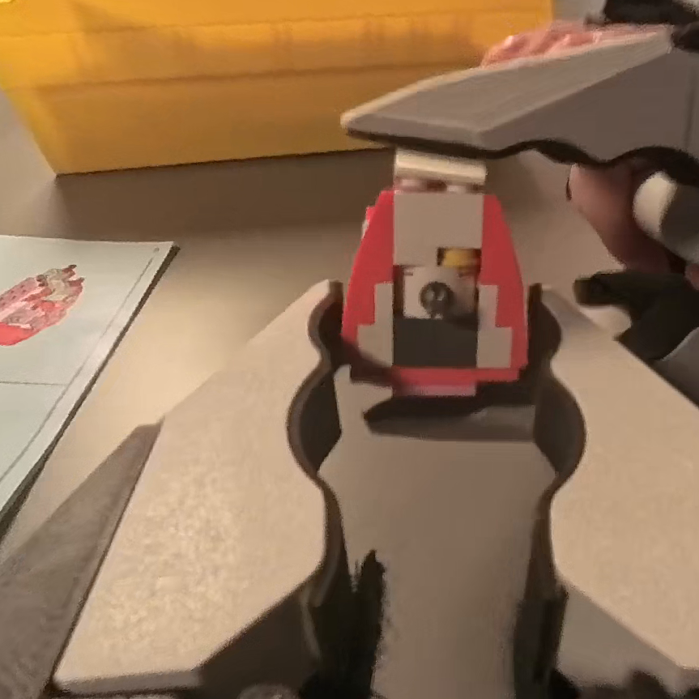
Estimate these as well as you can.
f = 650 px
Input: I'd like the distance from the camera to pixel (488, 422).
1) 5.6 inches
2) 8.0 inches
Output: 1)
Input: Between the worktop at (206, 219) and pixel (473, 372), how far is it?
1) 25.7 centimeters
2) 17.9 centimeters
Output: 1)
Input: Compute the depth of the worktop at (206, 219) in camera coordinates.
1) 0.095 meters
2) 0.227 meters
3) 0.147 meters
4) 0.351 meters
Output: 4)
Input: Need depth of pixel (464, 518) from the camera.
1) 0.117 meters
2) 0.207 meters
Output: 2)
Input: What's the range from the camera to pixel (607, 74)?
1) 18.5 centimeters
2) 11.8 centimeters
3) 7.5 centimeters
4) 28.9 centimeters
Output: 2)
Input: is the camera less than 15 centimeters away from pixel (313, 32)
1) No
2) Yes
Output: 1)
